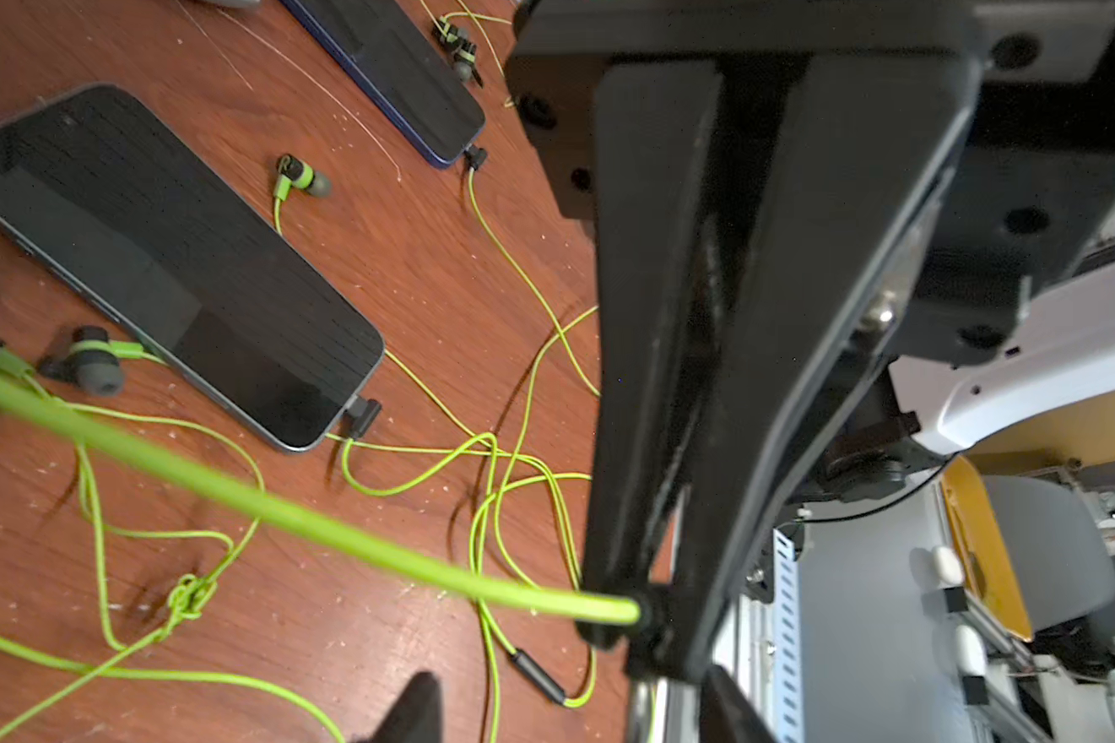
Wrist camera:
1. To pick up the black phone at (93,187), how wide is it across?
7.1 cm
